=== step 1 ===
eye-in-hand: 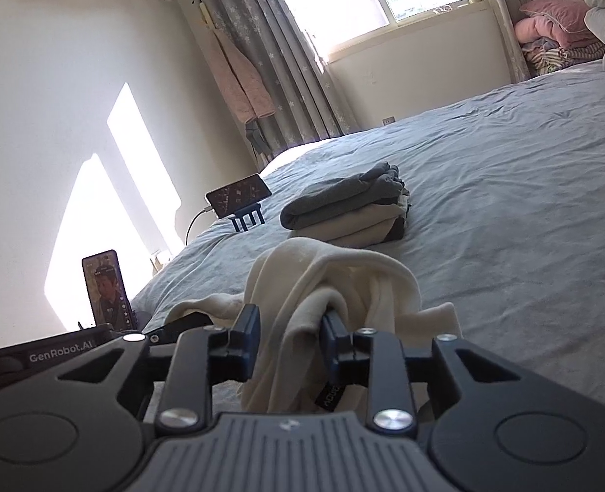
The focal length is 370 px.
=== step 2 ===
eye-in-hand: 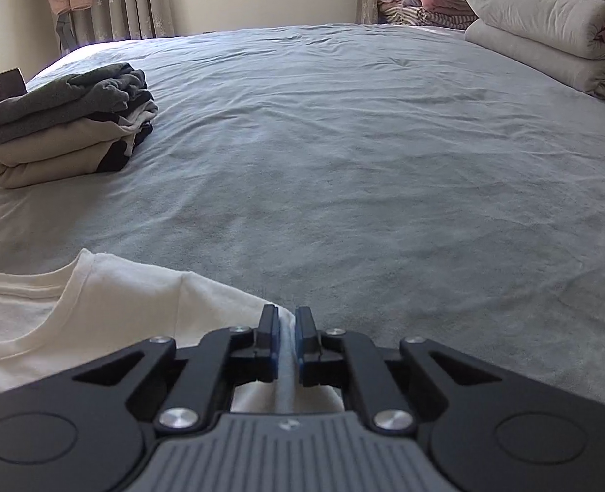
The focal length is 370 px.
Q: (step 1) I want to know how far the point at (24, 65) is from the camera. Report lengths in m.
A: 1.02 m
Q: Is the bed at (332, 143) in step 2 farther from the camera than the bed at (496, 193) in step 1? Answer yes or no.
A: no
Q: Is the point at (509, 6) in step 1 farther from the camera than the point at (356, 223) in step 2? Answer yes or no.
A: yes
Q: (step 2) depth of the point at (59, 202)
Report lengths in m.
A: 0.28 m
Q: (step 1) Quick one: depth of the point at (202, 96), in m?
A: 2.27 m
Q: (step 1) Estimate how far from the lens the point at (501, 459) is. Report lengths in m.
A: 0.04 m
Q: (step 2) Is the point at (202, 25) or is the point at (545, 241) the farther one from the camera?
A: the point at (202, 25)
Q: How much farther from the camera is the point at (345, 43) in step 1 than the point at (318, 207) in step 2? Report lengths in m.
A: 1.95 m
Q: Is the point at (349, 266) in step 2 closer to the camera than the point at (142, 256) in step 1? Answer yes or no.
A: yes
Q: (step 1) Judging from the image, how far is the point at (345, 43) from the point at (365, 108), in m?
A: 0.48 m
